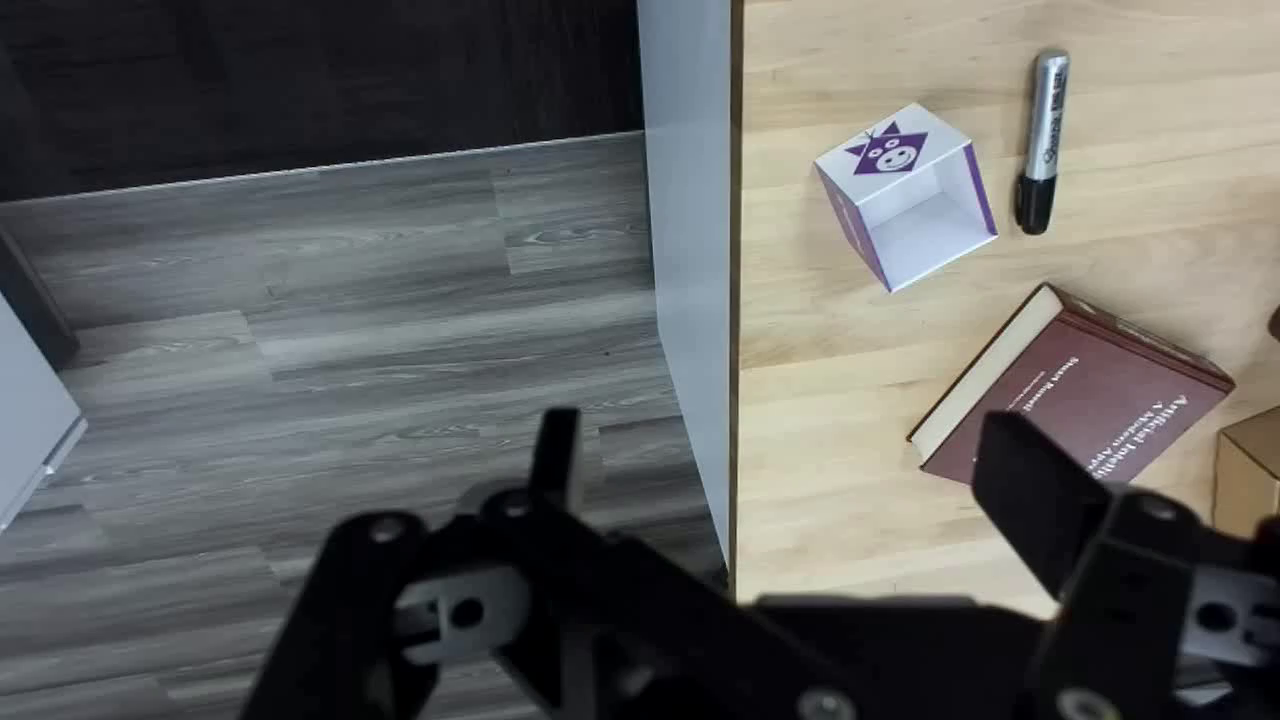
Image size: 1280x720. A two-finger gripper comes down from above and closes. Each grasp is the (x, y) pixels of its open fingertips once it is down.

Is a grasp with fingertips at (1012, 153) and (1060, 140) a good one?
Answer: Yes

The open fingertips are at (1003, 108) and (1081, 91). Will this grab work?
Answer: Yes

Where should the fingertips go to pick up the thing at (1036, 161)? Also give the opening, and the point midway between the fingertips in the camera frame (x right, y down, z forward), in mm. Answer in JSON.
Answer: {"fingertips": [[1009, 133], [1063, 162]], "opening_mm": 58, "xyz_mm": [298, -161, 553]}

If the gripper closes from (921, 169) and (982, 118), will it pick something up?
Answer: Yes

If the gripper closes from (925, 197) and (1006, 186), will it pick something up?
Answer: Yes

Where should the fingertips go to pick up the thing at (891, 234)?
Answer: [[924, 193], [997, 162]]

